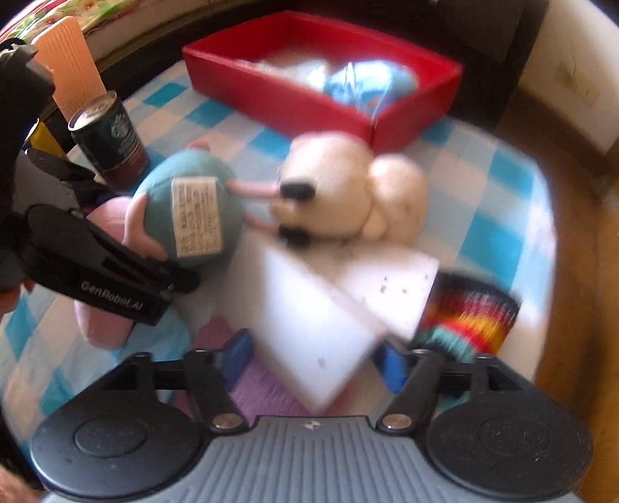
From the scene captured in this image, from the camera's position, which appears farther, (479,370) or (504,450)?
(479,370)

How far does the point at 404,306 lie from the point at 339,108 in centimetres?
14.9

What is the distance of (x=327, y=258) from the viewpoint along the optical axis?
185 millimetres

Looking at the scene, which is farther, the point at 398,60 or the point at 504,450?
the point at 398,60

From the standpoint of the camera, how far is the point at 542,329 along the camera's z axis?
0.617ft

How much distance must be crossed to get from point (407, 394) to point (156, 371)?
0.075 metres

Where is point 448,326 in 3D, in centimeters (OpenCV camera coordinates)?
(8.5, 3.6, 16.2)

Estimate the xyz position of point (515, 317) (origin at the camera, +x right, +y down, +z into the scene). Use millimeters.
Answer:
(137, 33, 157)

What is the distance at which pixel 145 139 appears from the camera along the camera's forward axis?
284 mm

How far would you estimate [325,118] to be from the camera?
0.211 m

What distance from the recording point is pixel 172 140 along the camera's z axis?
280 mm

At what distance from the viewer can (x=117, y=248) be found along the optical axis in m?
0.129

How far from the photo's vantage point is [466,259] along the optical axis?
21.3cm

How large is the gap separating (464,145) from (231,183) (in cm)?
26.1

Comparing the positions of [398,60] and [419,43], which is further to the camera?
[419,43]

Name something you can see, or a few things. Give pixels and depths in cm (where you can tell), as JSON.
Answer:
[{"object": "pink-purple cloth", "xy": [263, 387], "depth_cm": 17.3}, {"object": "white foam block", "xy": [313, 333]}]

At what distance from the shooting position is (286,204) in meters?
0.177

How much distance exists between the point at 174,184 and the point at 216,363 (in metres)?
0.113
